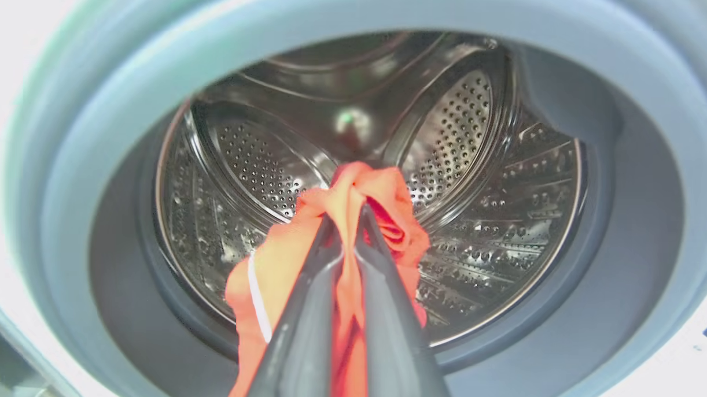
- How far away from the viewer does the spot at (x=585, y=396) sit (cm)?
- It's roughly 18.9 centimeters from the lens.
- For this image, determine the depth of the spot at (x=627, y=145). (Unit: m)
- I'd say 0.145 meters.
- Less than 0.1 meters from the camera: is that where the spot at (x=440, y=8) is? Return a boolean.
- True
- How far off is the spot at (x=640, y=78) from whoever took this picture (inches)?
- 3.2 inches, roughly.
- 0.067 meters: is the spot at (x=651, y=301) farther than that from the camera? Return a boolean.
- True
